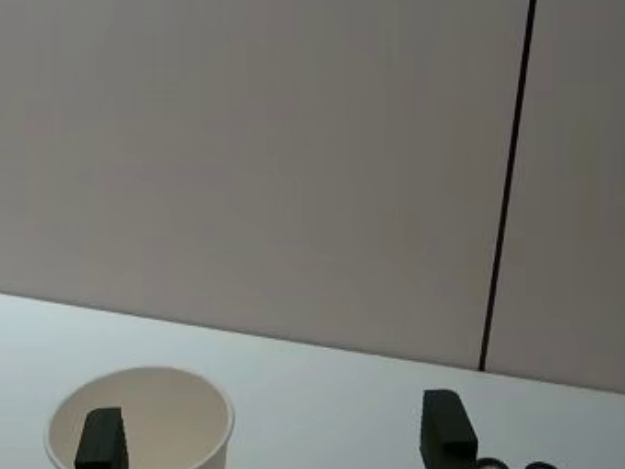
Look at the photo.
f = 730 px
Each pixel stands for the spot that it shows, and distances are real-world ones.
The Euclidean distance from the point at <67, 103> to the point at <43, 282> measures 176 mm.
By my estimate, the point at <164, 190> is 568 mm from the camera.
The 3D distance between the point at <554, 407> and the point at <164, 190> comes to 333 mm.
The distance separating the point at <260, 361> and the point at <258, 144> is roughly 172 mm.
The estimated depth of the point at <238, 276> from the camera is 588 mm.
The point at <258, 144> lies at roughly 532 mm from the camera.
